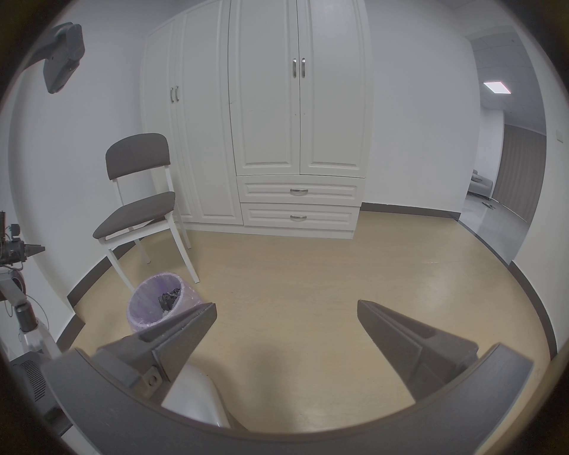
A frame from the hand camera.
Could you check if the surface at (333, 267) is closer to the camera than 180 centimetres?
Yes.
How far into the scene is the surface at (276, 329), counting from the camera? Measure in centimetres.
Maybe 54.3 centimetres.
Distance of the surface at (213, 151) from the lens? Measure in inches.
About 33.8 inches.
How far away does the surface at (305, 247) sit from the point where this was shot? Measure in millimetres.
I'd estimate 1004 millimetres.
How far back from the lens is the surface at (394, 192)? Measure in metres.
Maybe 1.331 metres.
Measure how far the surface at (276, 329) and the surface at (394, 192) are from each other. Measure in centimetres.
It's about 158.8 centimetres.
